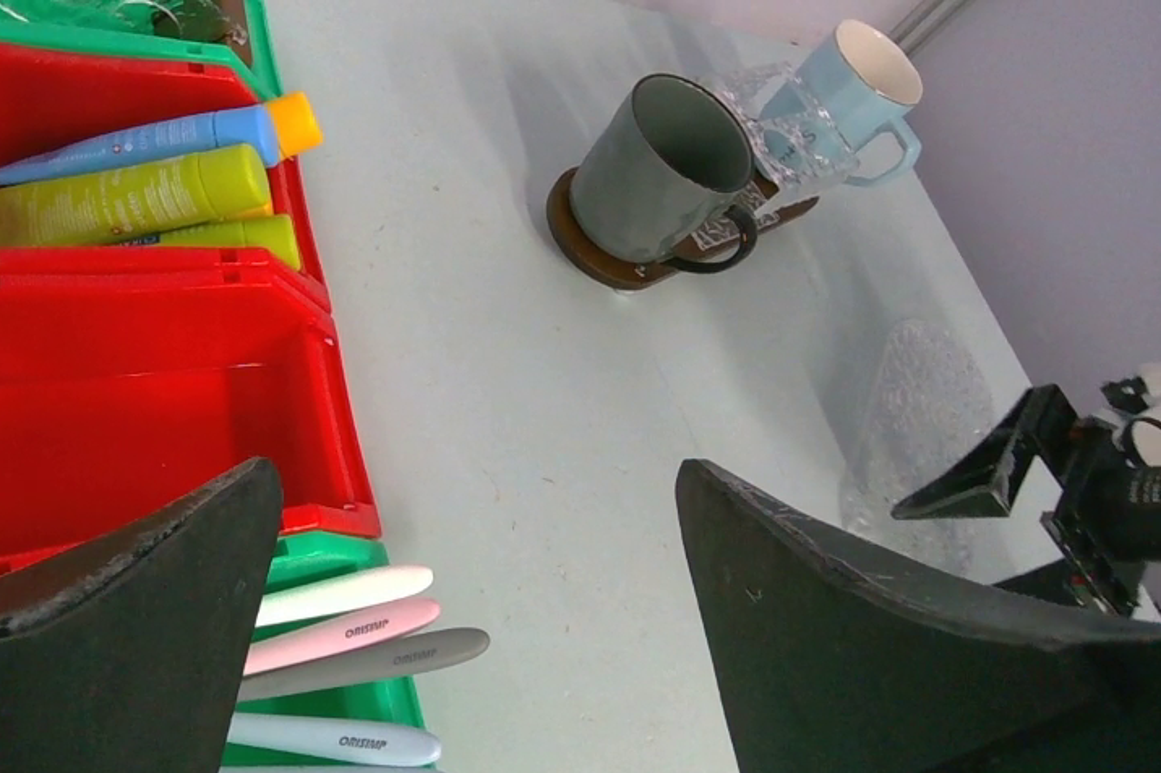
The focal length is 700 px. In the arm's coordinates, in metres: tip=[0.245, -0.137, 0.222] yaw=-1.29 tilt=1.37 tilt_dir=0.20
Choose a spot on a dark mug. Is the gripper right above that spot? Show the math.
Dark mug: pixel (667, 169)
Going straight down, the gripper lands at: (328, 614)
Offset right in the picture ~ 0.154 m
Offset up in the picture ~ 0.245 m
Picture right, in the arm's axes = (cos(yaw), sin(yaw)) = (cos(-1.29), sin(-1.29)) = (0.277, -0.961)
Picture up, in the arm's axes = (-sin(yaw), cos(yaw)) = (0.961, 0.277)
Move = offset right * picture right + offset up * picture up = 0.154 * (0.277, -0.961) + 0.245 * (0.961, 0.277) = (0.278, -0.080) m
New position = tip + move = (0.245, -0.137) + (0.278, -0.080) = (0.523, -0.217) m
Distance to move = sqrt(0.278**2 + (-0.080)**2) = 0.289 m
Lined up (within 0.02 m)? 0.289 >= 0.02, so no
